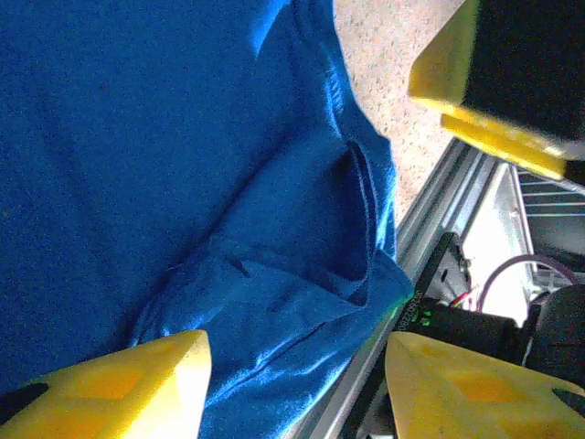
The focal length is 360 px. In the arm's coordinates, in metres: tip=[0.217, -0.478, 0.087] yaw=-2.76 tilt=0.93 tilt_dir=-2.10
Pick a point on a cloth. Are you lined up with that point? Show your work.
Cloth: at (197, 174)
Going straight down, the gripper lands at: (190, 315)
Gap right in the picture: about 0.008 m
Gap up in the picture: about 0.055 m
Picture right, in the arm's axes = (cos(yaw), sin(yaw)) = (cos(-2.76), sin(-2.76)) = (-0.928, -0.372)
Picture up, in the arm's axes = (-sin(yaw), cos(yaw)) = (0.372, -0.928)
Move = gap right * picture right + gap up * picture up = 0.008 * (-0.928, -0.372) + 0.055 * (0.372, -0.928) = (0.013, -0.054) m
New position = tip + move = (0.217, -0.478) + (0.013, -0.054) = (0.230, -0.532) m
Length of the move = sqrt(0.013^2 + (-0.054)^2) = 0.056 m
Lined up (within 0.02 m)? 0.056 >= 0.02, so no
